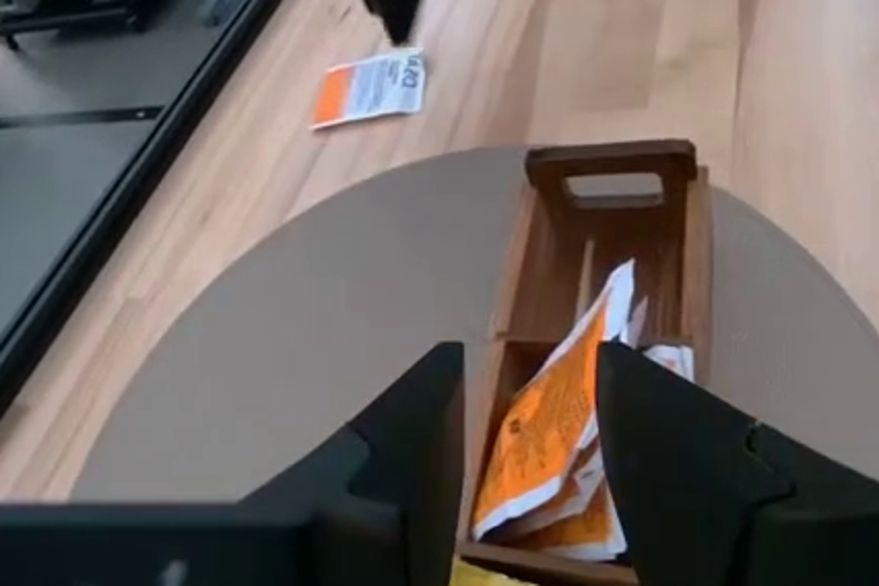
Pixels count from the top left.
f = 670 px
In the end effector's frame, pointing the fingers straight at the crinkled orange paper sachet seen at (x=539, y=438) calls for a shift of 0.4 inches to the right and 2.6 inches down.
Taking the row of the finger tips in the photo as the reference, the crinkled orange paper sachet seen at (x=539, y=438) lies below it.
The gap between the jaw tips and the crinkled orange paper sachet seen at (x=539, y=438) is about 4.0 inches.
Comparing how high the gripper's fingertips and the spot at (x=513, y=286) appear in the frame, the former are lower.
